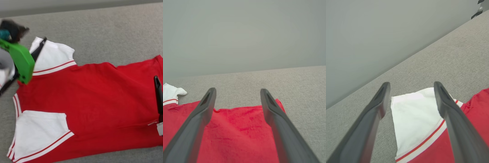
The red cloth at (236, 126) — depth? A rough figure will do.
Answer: The red cloth at (236, 126) sits about 22 cm away.
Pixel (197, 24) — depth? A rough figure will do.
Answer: Pixel (197, 24) sits about 53 cm away.
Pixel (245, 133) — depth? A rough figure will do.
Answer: Pixel (245, 133) sits about 21 cm away.
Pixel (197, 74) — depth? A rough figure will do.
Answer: Pixel (197, 74) sits about 71 cm away.
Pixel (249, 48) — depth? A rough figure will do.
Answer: Pixel (249, 48) sits about 59 cm away.
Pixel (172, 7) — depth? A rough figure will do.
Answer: Pixel (172, 7) sits about 49 cm away.
